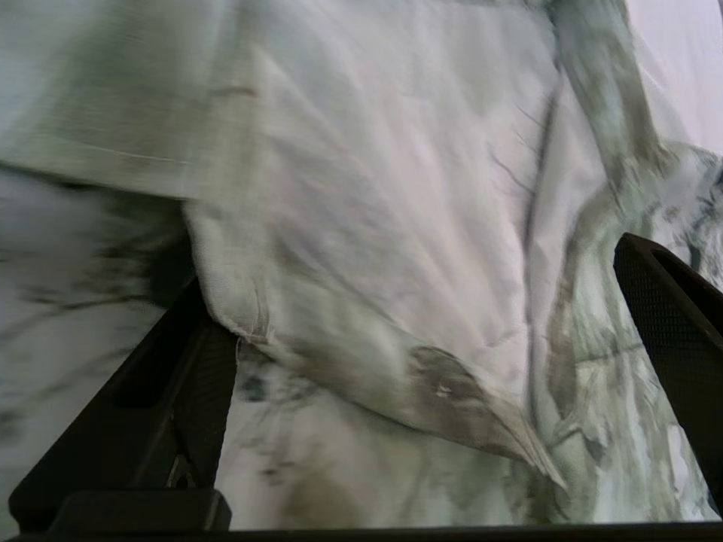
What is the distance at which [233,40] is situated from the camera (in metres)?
0.133

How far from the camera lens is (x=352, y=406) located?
14.1 cm

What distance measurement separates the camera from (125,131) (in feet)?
0.377

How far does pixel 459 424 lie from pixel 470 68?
5.34 inches

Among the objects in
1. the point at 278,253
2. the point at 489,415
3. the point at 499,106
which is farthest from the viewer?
the point at 499,106

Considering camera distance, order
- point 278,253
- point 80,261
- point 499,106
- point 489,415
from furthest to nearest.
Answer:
point 499,106 → point 489,415 → point 278,253 → point 80,261

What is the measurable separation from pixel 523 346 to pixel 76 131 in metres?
0.159

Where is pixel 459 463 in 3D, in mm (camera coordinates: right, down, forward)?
(33, 64, 161)

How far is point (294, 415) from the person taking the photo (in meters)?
0.132

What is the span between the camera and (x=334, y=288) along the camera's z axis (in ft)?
0.454

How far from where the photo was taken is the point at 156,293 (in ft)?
0.384

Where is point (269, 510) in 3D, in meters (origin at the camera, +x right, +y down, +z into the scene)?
(-0.023, 0.060, 0.122)

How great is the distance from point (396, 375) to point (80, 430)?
0.082 meters

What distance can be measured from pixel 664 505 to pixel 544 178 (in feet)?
0.646

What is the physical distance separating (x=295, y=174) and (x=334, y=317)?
0.041 m

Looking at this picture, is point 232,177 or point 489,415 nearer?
point 232,177

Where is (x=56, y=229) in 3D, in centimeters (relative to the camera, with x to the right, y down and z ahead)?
(-6.4, -0.9, 10.6)

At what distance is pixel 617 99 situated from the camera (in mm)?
222

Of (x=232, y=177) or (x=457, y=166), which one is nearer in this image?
(x=232, y=177)

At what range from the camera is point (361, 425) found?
0.142 meters

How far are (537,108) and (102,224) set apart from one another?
0.605ft

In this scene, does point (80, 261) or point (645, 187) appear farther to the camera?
point (645, 187)

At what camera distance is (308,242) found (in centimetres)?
13.5
